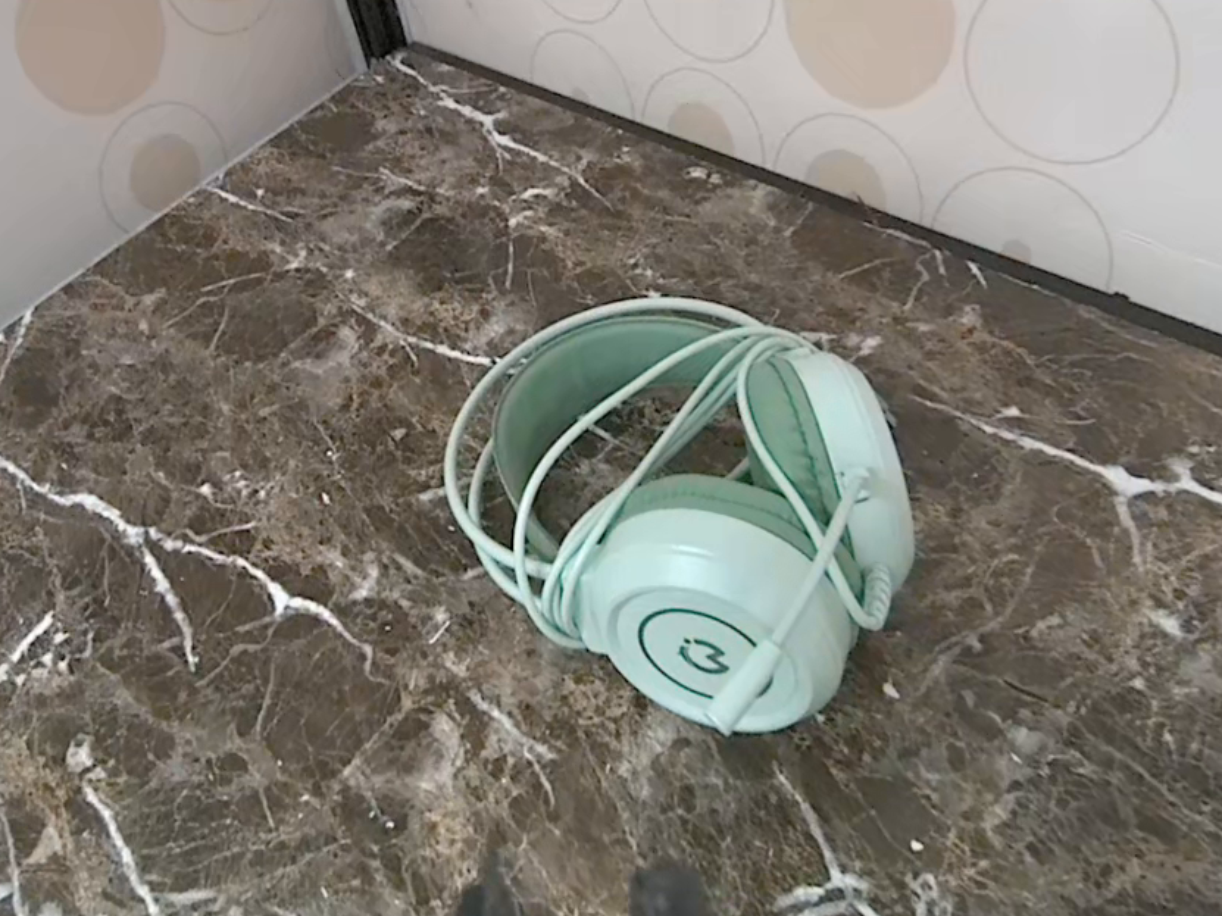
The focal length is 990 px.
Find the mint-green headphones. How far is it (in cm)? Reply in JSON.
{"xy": [684, 578], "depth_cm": 34.3}
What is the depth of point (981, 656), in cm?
40.7
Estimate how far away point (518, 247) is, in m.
0.62
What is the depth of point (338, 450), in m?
0.53
